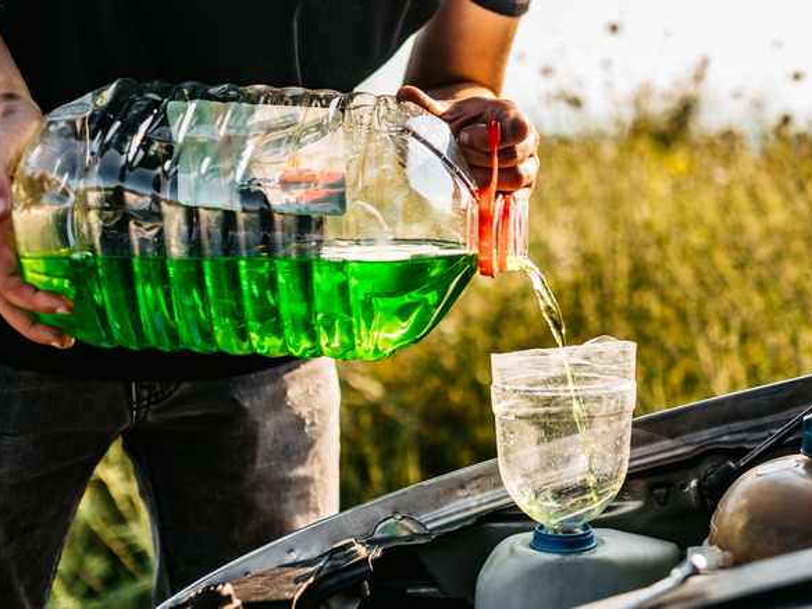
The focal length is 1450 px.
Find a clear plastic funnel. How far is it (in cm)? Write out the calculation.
Position in the image: (565, 428)
Opposite edges: (552, 531), (574, 346)
Apparent span = sqrt((574 - 552)^2 + (531 - 346)^2) = 186 px
Real span ≈ 12.2 cm
Distance = focal length * real span / apparent span = 1450 * 12.2 / 186 = 95.1 cm
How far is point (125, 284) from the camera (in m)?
1.122
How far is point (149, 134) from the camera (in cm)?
109.5
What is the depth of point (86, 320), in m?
1.128
